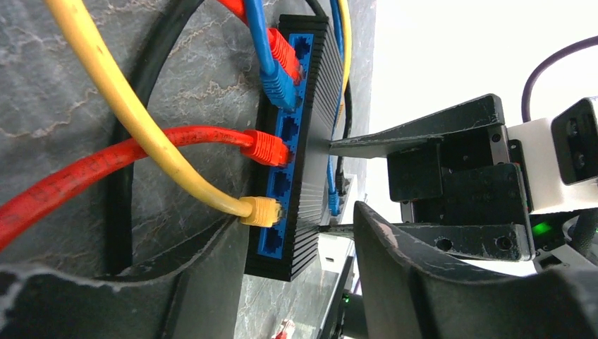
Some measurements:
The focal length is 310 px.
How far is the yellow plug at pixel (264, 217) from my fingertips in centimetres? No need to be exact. 2 centimetres
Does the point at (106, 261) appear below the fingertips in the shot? yes
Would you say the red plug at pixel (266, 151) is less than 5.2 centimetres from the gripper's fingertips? yes
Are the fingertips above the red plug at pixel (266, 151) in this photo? no
